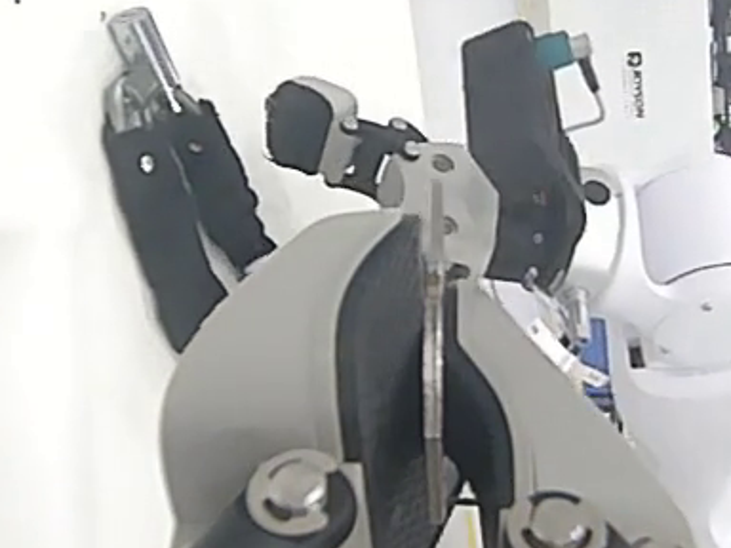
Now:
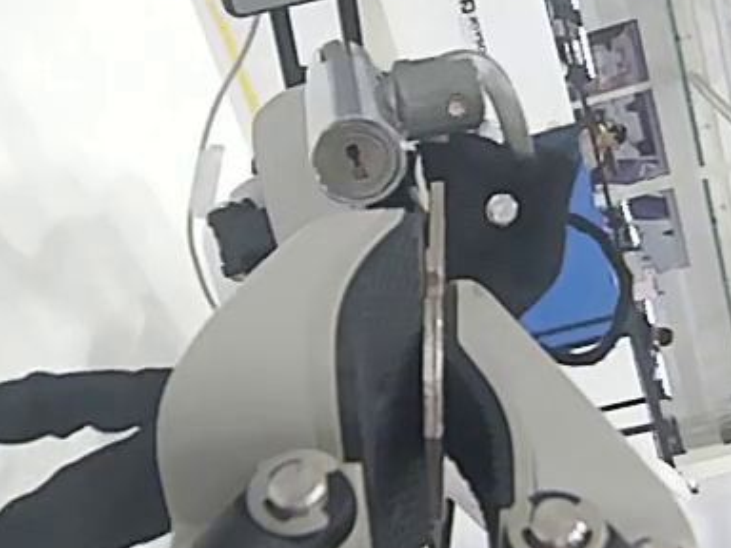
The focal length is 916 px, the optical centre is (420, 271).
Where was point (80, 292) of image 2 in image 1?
hidden
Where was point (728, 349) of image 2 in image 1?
out of view
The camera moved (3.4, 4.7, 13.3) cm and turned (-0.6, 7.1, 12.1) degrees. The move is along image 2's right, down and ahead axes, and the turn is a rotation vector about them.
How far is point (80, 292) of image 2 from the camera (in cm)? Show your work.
Same point in image 1: hidden, so can't triangulate
Depth ≈ 44.5 cm
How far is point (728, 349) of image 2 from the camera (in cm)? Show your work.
Same point in image 1: out of view, so can't triangulate
Depth ≈ 545.2 cm
